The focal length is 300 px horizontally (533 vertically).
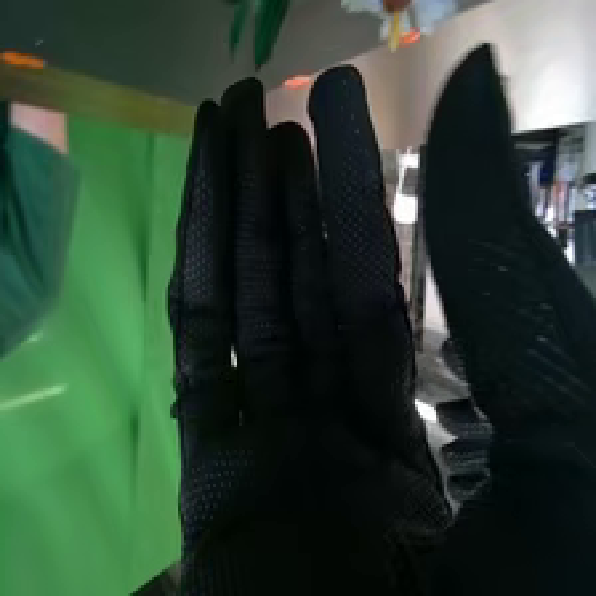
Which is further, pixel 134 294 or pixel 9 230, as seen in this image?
pixel 134 294

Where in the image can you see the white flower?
(397, 19)

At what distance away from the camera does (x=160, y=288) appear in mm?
1316

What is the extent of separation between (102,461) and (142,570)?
1.221ft

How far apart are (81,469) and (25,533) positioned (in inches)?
7.15

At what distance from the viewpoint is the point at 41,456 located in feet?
3.521

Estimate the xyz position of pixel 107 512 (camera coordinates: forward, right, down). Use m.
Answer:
(1.257, -0.814, 0.513)

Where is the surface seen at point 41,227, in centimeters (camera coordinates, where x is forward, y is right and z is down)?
(63.1, -55.0, -8.2)

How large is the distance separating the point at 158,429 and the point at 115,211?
0.570 m

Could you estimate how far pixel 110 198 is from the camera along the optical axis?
1.147 m

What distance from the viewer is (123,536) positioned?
1.311m

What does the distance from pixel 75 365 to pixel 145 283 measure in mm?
297

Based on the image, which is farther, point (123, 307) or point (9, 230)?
point (123, 307)

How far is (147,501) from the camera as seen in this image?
1.361m

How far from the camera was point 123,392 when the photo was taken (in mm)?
1254

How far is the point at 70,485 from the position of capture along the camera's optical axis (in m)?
1.149

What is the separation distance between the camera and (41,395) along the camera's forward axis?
41.65 inches
